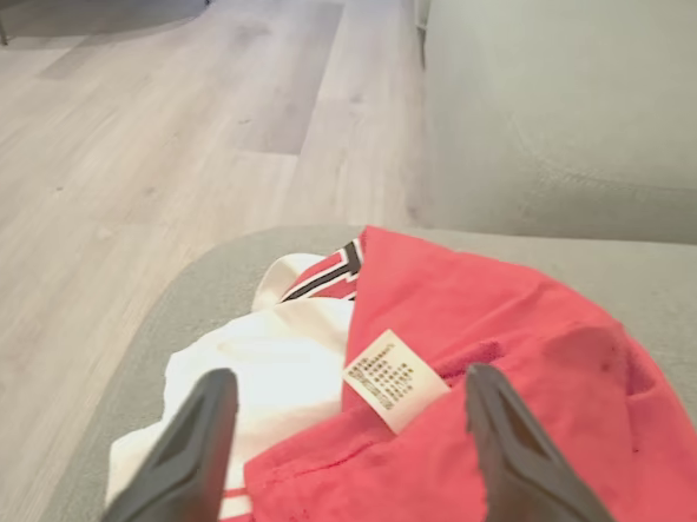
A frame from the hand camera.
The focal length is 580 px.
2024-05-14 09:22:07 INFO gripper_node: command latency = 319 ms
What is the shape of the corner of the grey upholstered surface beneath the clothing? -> The corner is rounded.
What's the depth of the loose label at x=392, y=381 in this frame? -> Approximately 0.206 meters.
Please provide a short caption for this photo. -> Red and white fabric beneath a gripper
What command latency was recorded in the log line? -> 319 ms
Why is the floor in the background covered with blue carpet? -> The floor is not covered with blue carpet; it has pale, wood-look planks.
